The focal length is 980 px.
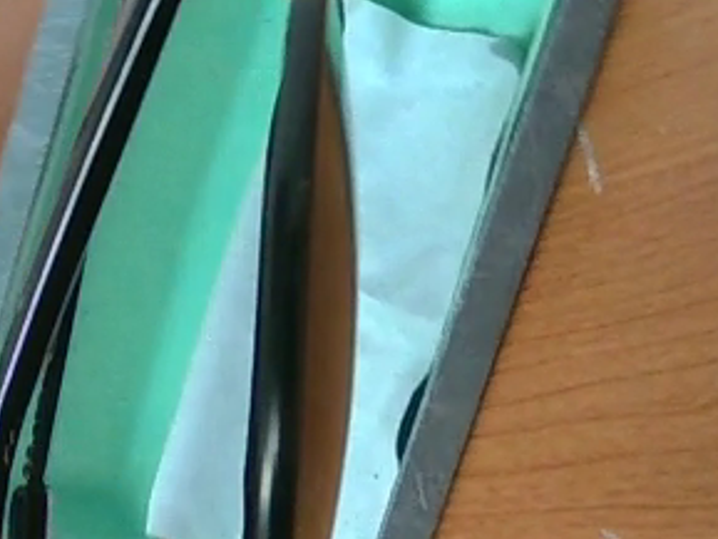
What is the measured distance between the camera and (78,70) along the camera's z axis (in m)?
0.193

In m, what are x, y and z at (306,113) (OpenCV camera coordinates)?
(-0.005, -0.013, 0.085)

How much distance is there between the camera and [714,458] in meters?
0.172

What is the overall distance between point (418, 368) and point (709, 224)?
6.2 centimetres

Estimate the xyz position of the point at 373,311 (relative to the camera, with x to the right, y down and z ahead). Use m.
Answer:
(0.003, 0.010, 0.223)

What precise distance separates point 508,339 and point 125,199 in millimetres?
86

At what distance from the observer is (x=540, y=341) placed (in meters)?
0.201

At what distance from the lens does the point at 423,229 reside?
22.1 cm

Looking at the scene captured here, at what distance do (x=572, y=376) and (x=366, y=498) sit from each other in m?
0.051

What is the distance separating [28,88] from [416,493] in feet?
0.384

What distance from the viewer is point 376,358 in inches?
8.56

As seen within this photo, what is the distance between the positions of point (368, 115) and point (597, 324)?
0.074m

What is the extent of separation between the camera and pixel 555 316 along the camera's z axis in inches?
7.89

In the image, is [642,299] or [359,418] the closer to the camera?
[642,299]

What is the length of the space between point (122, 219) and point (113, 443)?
5.3cm

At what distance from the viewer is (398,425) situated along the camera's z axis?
210 mm

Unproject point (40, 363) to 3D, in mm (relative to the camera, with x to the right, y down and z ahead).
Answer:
(-30, 9, 90)

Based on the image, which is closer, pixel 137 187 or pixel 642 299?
pixel 642 299

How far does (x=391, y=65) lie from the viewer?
23.1 cm

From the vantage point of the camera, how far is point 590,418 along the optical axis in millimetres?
190
